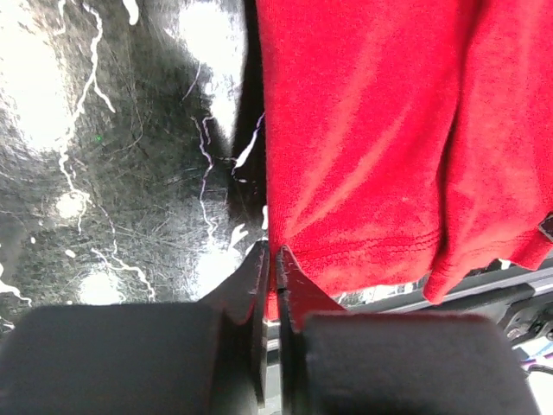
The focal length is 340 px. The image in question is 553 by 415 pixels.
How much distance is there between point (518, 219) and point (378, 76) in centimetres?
15.3

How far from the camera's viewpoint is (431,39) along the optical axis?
153mm

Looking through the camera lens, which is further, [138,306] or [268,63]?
[268,63]

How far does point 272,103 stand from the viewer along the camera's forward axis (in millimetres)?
138

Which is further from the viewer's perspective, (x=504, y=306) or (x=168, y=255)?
(x=504, y=306)

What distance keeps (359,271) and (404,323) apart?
175mm

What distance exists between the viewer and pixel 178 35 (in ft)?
0.398

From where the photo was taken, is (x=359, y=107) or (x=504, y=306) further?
(x=504, y=306)

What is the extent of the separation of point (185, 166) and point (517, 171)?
20.0cm

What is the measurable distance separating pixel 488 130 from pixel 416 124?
0.049 m

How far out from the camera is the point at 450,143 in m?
0.190

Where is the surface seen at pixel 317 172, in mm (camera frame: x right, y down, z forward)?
(19, -18, 159)

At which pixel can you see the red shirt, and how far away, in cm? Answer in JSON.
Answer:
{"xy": [363, 130], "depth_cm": 16.3}

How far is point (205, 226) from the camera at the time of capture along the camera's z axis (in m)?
0.167

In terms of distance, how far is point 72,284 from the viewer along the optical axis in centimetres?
15.8

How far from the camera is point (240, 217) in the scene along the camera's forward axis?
0.563 ft

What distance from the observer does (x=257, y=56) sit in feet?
0.442

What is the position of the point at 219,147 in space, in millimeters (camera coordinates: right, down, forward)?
(-26, -28, 149)
